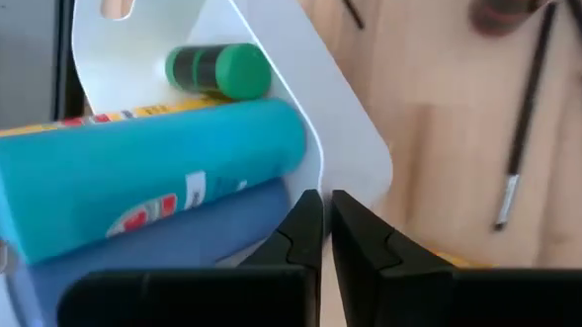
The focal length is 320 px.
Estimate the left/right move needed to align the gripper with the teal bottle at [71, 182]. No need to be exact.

left by 8 cm

